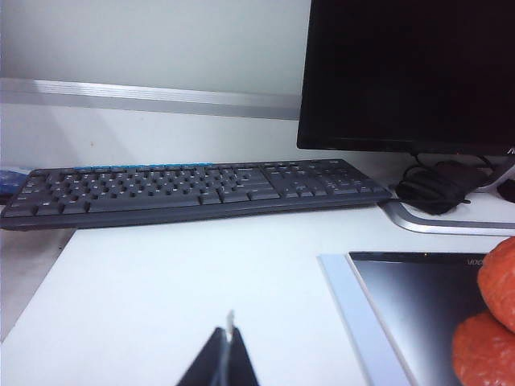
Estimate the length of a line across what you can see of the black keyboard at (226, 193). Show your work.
Real size ≈ 43.9 cm
Opposite edges: (9, 200), (384, 188)
Size in pixels = √((384 − 9)² + (200 − 188)²) = 375 px
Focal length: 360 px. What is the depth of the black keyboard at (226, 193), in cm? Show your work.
Distance from the camera = focal length × real size / size in pixels = 360 × 43.9 / 375 = 42.1 cm
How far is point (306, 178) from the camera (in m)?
0.496
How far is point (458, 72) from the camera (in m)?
0.402
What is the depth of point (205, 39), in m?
0.549
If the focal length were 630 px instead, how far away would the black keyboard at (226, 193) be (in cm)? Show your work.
Distance from the camera = focal length × real size / size in pixels = 630 × 43.9 / 375 = 73.8 cm
